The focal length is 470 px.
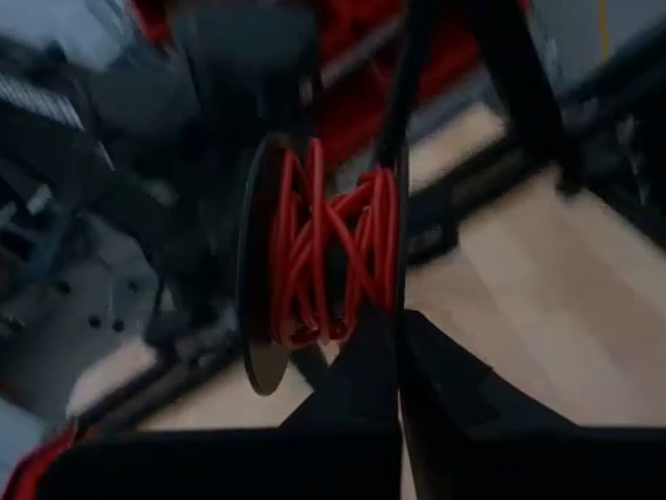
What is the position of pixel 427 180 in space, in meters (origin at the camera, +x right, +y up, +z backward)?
(0.112, 0.081, -0.543)

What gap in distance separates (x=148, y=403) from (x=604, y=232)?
0.53m

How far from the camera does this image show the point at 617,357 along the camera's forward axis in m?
0.30

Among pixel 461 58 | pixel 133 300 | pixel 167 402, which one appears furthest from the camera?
pixel 133 300

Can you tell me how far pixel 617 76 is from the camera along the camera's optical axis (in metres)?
0.45

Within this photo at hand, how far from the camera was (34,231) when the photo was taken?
2989 mm

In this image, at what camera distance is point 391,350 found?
0.08 m

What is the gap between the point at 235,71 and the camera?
23.5 centimetres

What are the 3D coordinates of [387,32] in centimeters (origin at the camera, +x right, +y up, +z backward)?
(19.3, 76.5, -163.6)

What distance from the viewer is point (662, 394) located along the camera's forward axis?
0.887 feet

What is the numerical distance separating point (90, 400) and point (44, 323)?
361.2 centimetres

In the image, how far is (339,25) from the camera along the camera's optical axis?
160.6 cm

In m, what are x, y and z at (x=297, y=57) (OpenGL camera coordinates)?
(-0.017, 0.097, -0.237)

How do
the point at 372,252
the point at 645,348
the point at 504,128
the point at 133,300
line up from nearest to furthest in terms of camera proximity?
the point at 372,252 < the point at 645,348 < the point at 504,128 < the point at 133,300

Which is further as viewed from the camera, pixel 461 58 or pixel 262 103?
pixel 461 58

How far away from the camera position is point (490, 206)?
470mm

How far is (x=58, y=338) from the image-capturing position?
3.37 m

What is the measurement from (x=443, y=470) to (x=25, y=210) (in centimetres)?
344.7

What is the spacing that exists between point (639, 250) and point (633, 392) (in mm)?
116

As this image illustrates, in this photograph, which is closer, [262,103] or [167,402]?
[262,103]

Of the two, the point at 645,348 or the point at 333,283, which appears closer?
the point at 333,283

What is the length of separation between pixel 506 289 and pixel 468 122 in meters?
0.28

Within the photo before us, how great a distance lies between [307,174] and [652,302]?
29.7 centimetres
